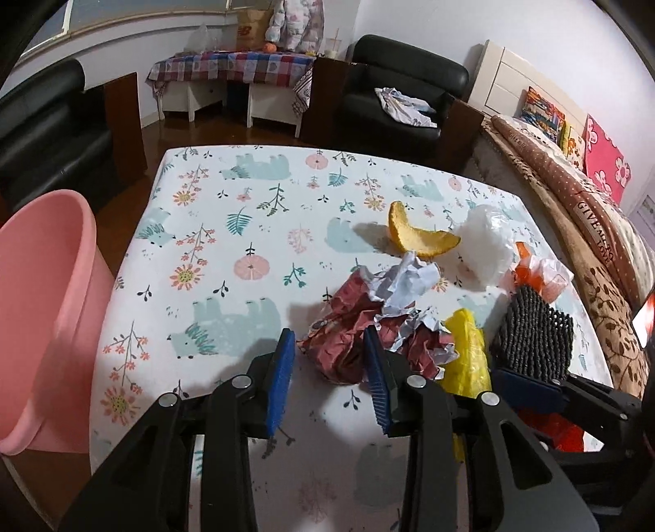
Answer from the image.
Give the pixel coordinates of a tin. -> This image doesn't seem to have a tin in it.
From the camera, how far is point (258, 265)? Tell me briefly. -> About 16.3 cm from the camera.
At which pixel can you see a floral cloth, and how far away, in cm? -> (229, 229), 17.5 cm
